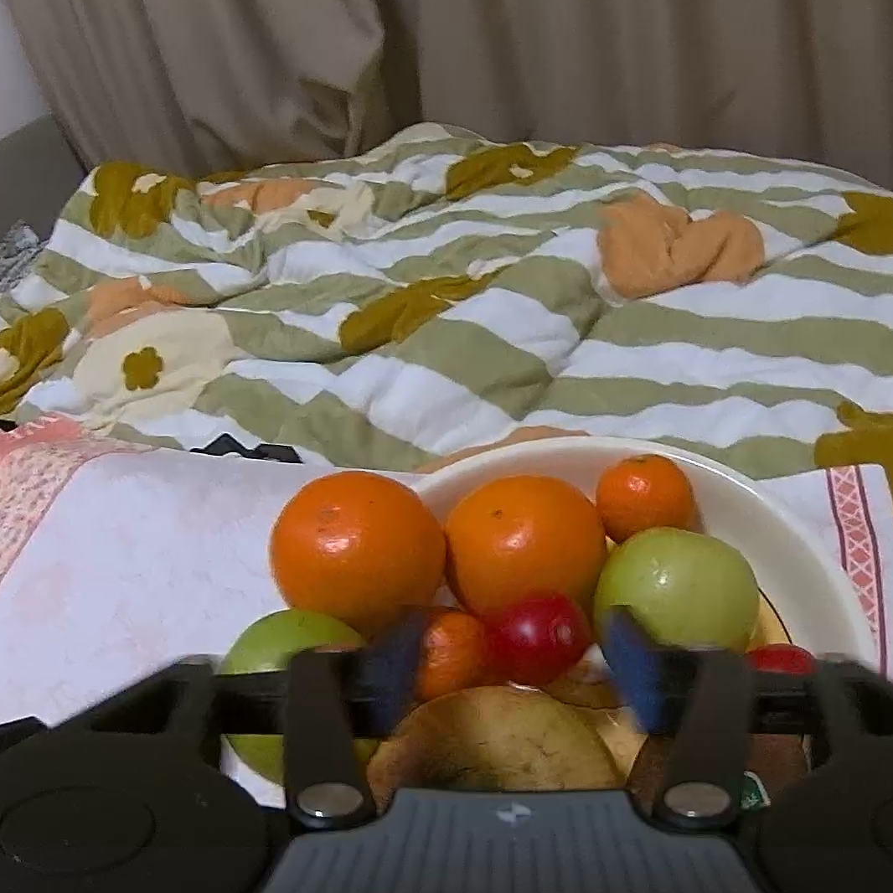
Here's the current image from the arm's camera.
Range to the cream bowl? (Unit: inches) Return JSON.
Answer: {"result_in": 8.3}
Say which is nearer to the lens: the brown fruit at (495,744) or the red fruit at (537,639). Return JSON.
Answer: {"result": "brown fruit"}
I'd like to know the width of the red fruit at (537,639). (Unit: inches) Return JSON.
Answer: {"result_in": 1.4}
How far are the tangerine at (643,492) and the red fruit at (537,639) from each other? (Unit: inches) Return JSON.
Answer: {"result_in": 2.6}
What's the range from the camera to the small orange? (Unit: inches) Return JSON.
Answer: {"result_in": 7.8}
